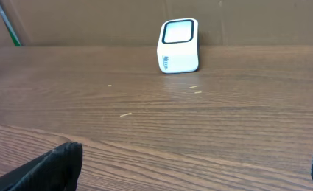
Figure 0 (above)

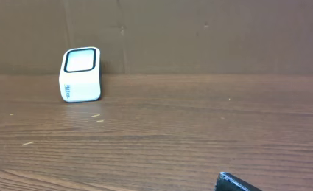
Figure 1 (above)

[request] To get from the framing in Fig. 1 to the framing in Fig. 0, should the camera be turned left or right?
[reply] left
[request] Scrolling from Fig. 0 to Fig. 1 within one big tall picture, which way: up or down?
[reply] up
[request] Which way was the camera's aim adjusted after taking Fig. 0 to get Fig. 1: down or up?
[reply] up
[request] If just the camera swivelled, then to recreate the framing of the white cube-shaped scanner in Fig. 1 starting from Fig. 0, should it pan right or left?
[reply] right
